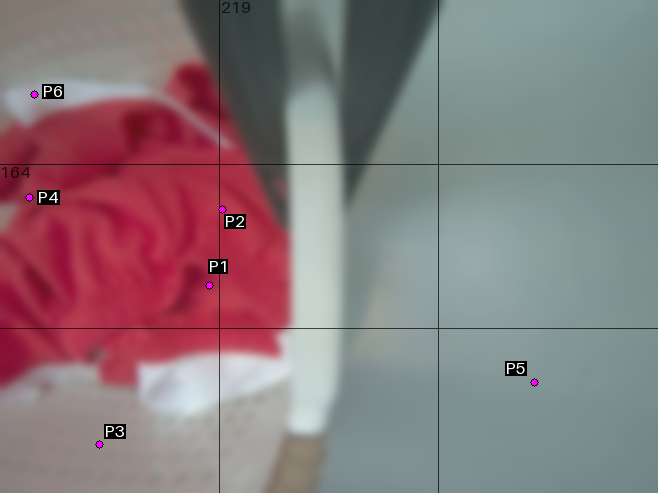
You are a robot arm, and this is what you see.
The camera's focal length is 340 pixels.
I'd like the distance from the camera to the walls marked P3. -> approx. 0.162 metres
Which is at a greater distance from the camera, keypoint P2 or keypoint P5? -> keypoint P5
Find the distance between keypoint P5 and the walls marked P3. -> approx. 0.251 metres
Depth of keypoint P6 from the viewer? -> approx. 0.179 metres
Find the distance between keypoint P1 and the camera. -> approx. 0.181 metres
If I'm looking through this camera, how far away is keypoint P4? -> approx. 0.186 metres
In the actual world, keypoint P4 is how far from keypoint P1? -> approx. 0.126 metres
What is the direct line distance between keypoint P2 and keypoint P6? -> approx. 0.136 metres
